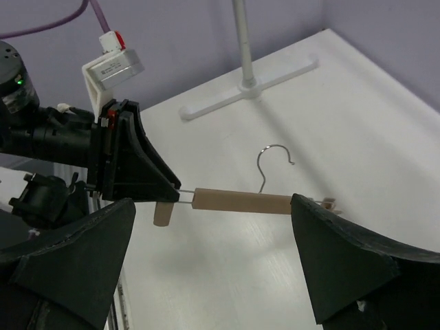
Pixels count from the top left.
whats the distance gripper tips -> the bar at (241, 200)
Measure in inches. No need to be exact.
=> about 8 in
